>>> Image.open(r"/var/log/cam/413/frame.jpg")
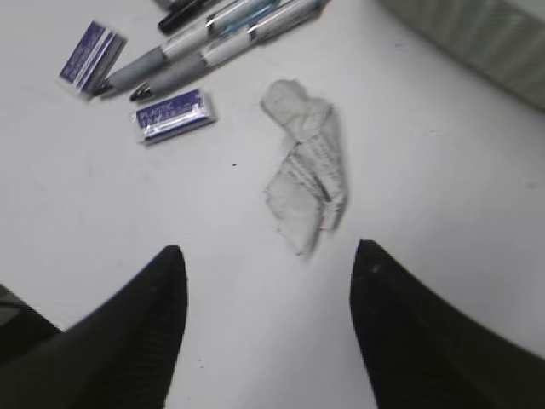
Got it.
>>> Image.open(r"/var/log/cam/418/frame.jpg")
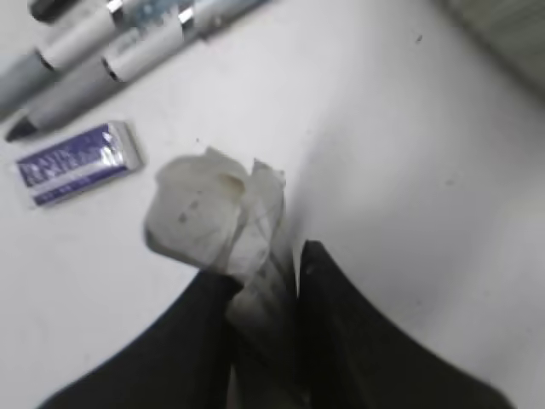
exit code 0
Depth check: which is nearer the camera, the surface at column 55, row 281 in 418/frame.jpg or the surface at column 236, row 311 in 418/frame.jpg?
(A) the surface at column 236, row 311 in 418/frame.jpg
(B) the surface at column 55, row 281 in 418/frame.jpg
A

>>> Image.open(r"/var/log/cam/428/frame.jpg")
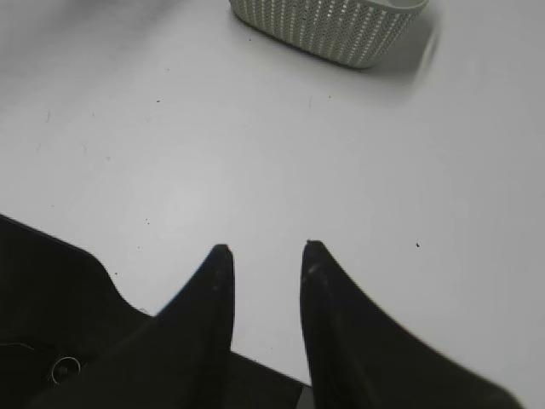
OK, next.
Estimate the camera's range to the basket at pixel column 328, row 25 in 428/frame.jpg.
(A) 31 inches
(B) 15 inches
B

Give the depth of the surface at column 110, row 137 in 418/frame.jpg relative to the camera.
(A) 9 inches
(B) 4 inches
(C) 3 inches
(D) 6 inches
D

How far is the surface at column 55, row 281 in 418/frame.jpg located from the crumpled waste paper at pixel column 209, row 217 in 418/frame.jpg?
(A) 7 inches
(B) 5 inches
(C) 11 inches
B

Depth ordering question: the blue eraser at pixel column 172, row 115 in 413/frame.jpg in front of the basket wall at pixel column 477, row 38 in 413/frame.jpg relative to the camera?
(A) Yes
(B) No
B

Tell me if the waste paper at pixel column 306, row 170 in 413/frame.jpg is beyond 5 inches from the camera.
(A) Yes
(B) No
A

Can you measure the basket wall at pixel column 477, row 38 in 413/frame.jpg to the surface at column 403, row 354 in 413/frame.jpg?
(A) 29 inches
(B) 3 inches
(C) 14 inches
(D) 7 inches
D

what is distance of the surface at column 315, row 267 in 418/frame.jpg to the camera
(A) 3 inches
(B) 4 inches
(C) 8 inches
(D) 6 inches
B

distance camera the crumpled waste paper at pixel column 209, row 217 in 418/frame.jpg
4 inches

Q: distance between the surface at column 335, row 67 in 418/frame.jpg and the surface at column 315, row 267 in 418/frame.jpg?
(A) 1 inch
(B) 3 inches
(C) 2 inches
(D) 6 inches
B

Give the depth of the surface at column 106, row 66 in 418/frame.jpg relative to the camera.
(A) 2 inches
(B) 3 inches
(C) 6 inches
C

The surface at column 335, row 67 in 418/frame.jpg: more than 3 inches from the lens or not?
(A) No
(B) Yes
B

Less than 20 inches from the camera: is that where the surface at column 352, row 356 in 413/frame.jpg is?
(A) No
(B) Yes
B

